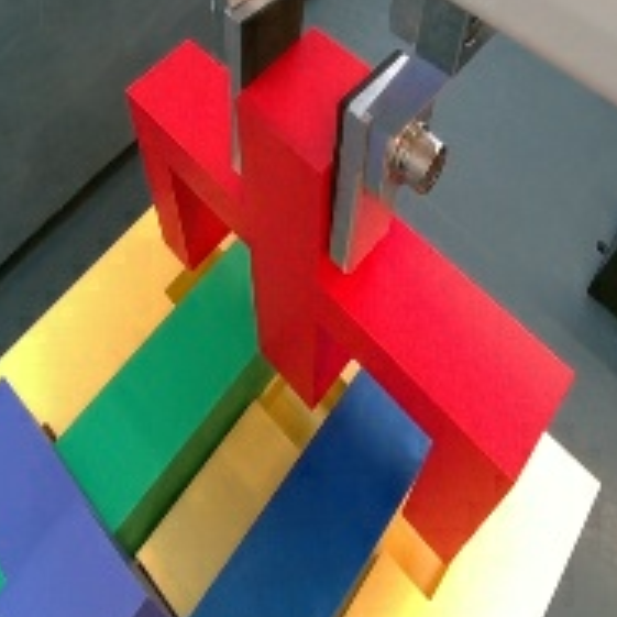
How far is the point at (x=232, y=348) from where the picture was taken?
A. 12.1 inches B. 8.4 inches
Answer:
B
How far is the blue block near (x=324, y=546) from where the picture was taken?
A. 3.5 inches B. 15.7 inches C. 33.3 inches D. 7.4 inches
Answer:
D
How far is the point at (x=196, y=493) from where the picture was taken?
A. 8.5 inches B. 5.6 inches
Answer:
A
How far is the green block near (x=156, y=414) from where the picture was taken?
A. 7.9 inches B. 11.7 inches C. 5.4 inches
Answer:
A
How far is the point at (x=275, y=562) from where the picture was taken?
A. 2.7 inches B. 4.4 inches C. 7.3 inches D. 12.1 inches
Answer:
C
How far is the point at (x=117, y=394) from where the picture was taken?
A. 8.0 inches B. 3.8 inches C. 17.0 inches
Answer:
A
